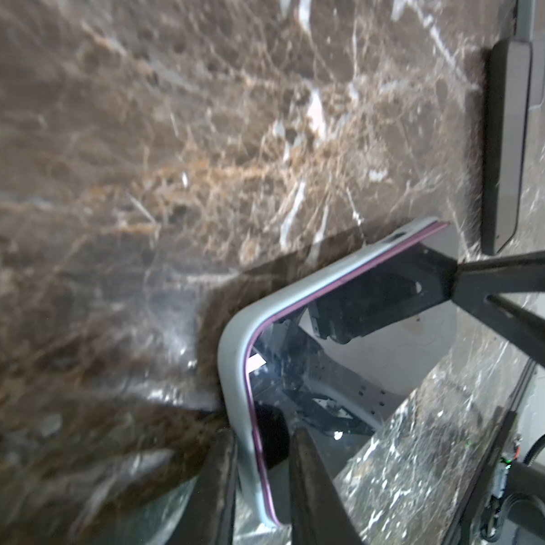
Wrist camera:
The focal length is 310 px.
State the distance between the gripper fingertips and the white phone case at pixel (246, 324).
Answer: 38 millimetres
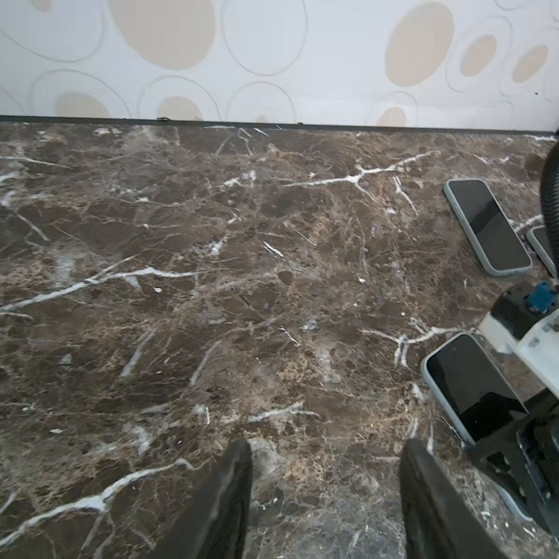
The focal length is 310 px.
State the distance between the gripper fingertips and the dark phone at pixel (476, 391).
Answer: 272 millimetres
